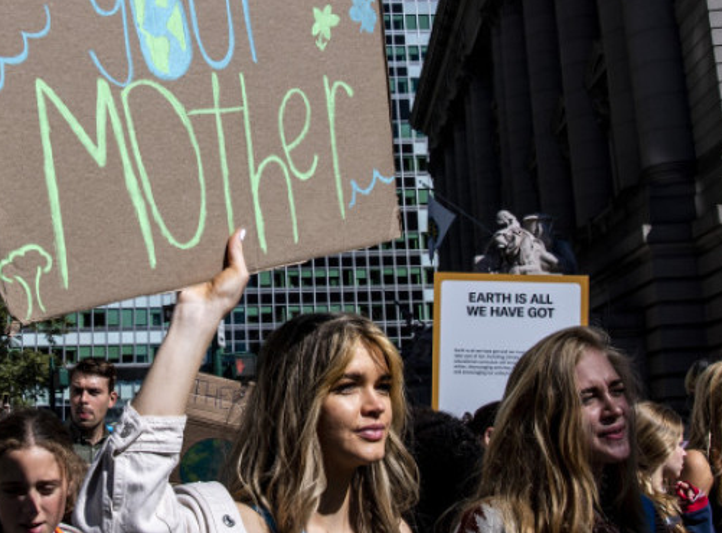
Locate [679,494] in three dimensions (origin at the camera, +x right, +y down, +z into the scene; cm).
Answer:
(143, 102, 528)

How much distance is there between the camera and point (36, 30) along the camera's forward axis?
2.67 metres

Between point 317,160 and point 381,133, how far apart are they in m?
0.28

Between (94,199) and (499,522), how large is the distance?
132 cm

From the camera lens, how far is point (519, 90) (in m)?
41.8

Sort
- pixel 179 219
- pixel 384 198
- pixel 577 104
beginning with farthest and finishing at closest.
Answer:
pixel 577 104 > pixel 384 198 > pixel 179 219

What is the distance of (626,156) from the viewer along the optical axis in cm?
2694

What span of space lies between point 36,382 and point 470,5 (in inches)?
1033

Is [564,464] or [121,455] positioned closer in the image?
[121,455]

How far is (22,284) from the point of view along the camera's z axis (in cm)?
246

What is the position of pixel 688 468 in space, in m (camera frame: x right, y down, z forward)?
(1.50, 0.93, 5.40)

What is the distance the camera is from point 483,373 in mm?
8728

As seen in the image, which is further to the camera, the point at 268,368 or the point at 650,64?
the point at 650,64

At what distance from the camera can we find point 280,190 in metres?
3.09

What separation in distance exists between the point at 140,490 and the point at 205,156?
1.04 meters

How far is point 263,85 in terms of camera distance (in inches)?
124

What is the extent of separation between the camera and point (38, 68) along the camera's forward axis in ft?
8.62

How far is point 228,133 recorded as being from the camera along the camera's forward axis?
119 inches

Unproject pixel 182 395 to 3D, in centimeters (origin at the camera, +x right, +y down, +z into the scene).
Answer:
(-38, 27, 234)

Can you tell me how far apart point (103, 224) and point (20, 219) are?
0.23 m

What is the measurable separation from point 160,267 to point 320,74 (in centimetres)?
93

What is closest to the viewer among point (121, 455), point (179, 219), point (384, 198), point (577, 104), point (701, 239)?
point (121, 455)

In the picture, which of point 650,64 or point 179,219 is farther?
point 650,64
